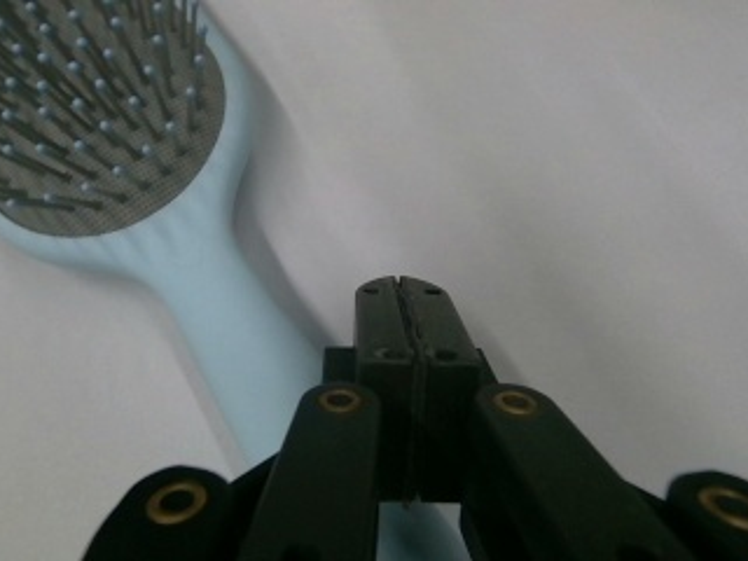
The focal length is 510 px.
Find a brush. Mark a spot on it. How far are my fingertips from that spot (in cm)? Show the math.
Where the fingertips would meet: at (385, 310), depth ≈ 11.2 cm
Brush: at (68, 101), depth ≈ 9.8 cm
Forward = object depth − fingertip depth = 9.8 − 11.2 = -1.4 cm
Right of the fingertips ≈ -6.2 cm
Down from the fingertips ≈ -4.1 cm
Straight-line distance = √(forward² + right² + down²) = √((-1.4)² + (-6.2)² + (-4.1)²) = 7.6 cm
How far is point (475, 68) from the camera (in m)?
0.145
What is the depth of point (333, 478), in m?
0.056
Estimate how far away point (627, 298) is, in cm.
12.6
